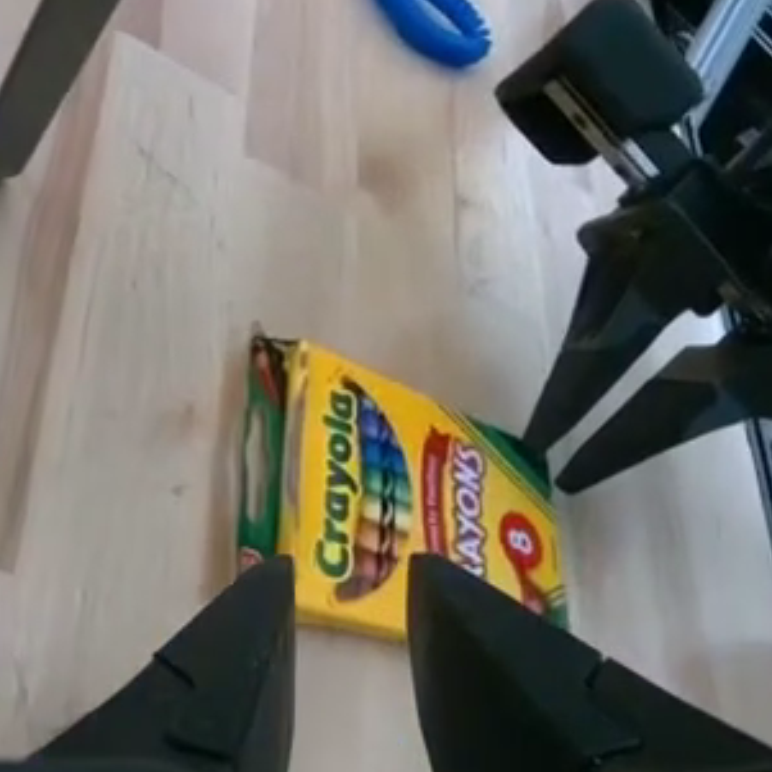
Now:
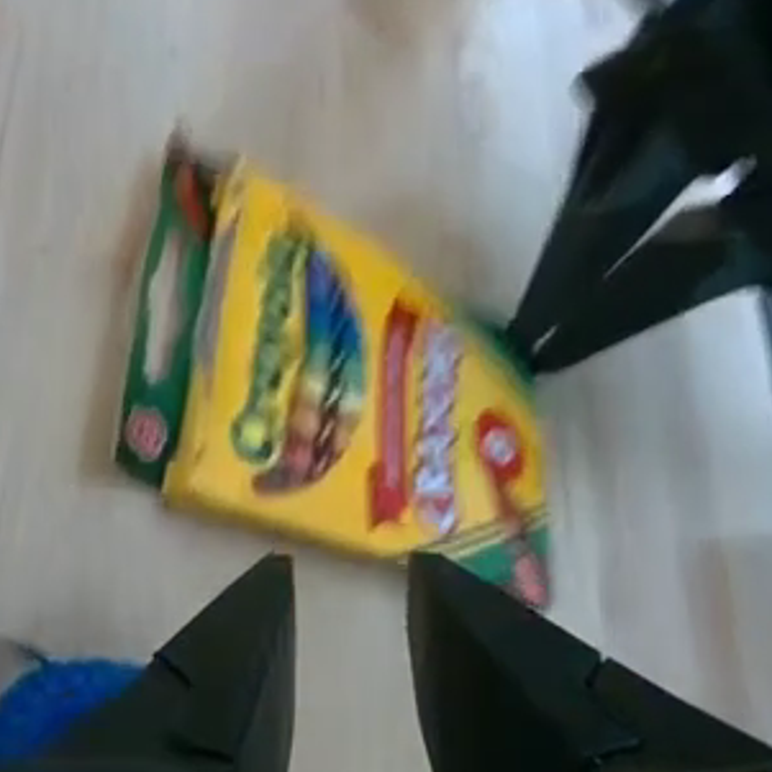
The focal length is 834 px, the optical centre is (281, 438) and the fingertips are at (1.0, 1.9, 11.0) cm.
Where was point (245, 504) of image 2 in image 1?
[329, 610]
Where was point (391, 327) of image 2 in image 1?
[427, 452]
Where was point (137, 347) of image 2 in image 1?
[242, 499]
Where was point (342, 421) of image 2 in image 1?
[397, 534]
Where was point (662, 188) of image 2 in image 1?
[644, 328]
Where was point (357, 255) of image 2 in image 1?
[395, 399]
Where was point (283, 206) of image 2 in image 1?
[337, 371]
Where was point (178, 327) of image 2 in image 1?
[266, 477]
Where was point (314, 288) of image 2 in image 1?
[365, 431]
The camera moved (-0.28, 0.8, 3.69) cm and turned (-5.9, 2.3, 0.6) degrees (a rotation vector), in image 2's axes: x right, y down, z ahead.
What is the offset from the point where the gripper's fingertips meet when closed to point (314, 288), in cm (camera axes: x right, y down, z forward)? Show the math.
Same point in image 1: (365, 431)
Lens distortion: small
Corrected for the turn = (365, 431) rotated by (5.9, -2.3, -0.6) degrees = (331, 344)
Disparity in y = 344 - 288 = 56 px
Pixels from centre = 344 - 438 = -94 px
Depth = (focal length × move down - pixels from centre × move ahead) / disparity = (834 × 0.8 - (-94) × 3.69) / 56 = (667.2 - (-346.86)) / 56 = 1014.06 / 56 = 18.1 cm
Right of the camera = (x - centre x) × depth / focal length = (314 - 281) × 18.1 / 834 = 0.7 cm
Down from the camera = (y - centre y) × depth / focal length = (288 - 438) × 18.1 / 834 = -3.3 cm
Offset = (right, down, depth) - fingertips = (0.7, -3.3, 18.1) - (1.0, 1.9, 11.0) = (-0.3, -5.2, 7.1) cm
Between the fingers? no
